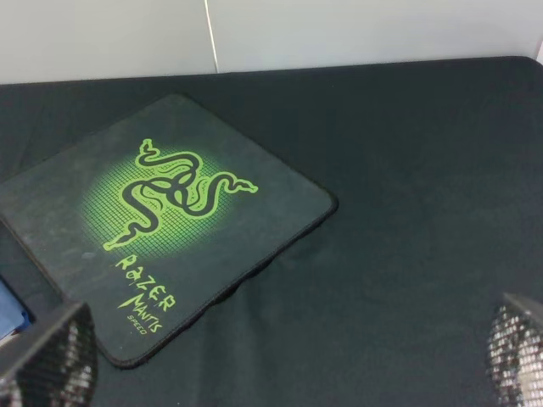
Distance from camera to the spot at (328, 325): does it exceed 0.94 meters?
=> No.
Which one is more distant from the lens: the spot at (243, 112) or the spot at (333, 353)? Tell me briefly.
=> I'd go with the spot at (243, 112).
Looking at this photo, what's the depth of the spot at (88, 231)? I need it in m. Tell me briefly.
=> I'd estimate 0.487 meters.
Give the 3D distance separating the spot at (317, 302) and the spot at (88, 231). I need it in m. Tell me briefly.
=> I'd say 0.226 meters.
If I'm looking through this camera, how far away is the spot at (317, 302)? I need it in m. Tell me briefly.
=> I'd say 0.421 meters.
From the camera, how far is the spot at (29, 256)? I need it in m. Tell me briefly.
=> It's about 0.474 meters away.
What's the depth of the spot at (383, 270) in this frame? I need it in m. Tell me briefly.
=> 0.438 meters or so.
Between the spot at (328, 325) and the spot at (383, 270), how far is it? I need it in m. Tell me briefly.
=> About 0.071 meters.
